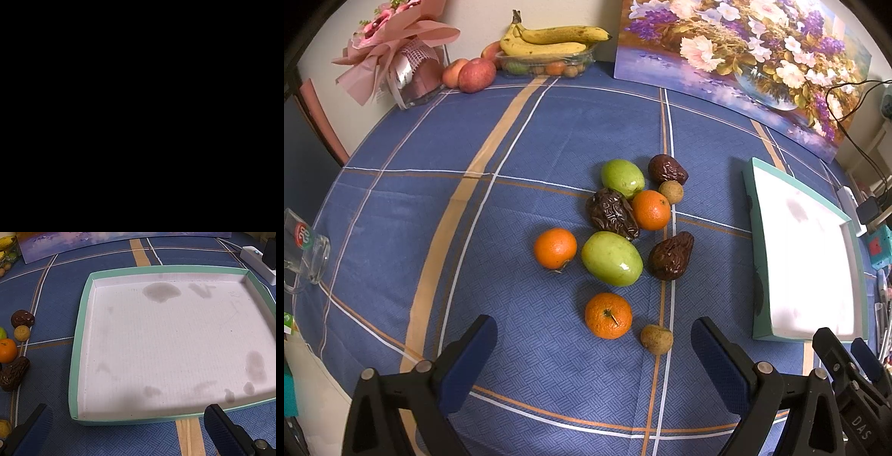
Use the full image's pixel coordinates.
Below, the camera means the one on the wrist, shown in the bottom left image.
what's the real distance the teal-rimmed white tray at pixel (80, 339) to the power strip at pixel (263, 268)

39.6cm.

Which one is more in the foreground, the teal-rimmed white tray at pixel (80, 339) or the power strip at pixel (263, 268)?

The teal-rimmed white tray.

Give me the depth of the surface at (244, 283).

29.6cm.

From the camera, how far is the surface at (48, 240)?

38.0cm.

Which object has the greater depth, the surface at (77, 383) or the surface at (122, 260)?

The surface at (122, 260).

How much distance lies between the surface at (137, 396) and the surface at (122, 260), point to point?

27.7cm.

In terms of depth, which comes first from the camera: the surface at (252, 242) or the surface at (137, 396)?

The surface at (137, 396).

